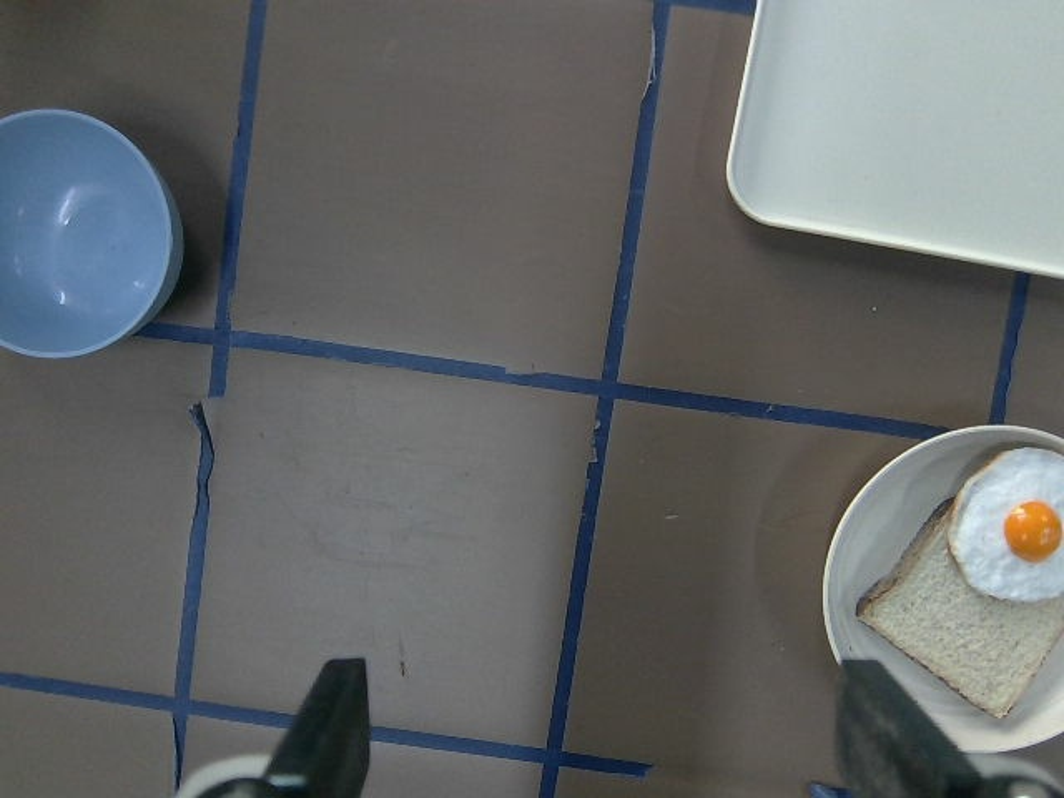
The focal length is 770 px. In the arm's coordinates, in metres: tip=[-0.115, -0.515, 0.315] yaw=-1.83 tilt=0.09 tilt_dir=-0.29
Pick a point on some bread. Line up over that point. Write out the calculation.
Bread: at (985, 644)
Going straight down, the gripper lands at: (560, 482)
Error right in the image ~ 0.256 m
Error up in the image ~ -0.102 m
Image right, in the arm's axes = (cos(yaw), sin(yaw)) = (cos(-1.83), sin(-1.83)) = (-0.256, -0.967)
Image up, in the arm's axes = (-sin(yaw), cos(yaw)) = (0.967, -0.256)
Move = error right * image right + error up * image up = 0.256 * (-0.256, -0.967) + (-0.102) * (0.967, -0.256) = (-0.164, -0.221) m
Target = tip + move = (-0.115, -0.515) + (-0.164, -0.221) = (-0.279, -0.736) m
Distance to move = sqrt((-0.164)**2 + (-0.221)**2) = 0.275 m
Lined up before moving (within 0.02 m)? 0.275 >= 0.02, so no
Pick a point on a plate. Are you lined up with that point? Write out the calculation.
Plate: at (885, 516)
Going straight down, the gripper lands at: (560, 482)
Error right in the image ~ 0.199 m
Error up in the image ~ -0.024 m
Image right, in the arm's axes = (cos(yaw), sin(yaw)) = (cos(-1.83), sin(-1.83)) = (-0.256, -0.967)
Image up, in the arm's axes = (-sin(yaw), cos(yaw)) = (0.967, -0.256)
Move = error right * image right + error up * image up = 0.199 * (-0.256, -0.967) + (-0.024) * (0.967, -0.256) = (-0.074, -0.186) m
Target = tip + move = (-0.115, -0.515) + (-0.074, -0.186) = (-0.189, -0.701) m
Distance to move = sqrt((-0.074)**2 + (-0.186)**2) = 0.200 m
Lined up (within 0.02 m)? 0.200 >= 0.02, so no
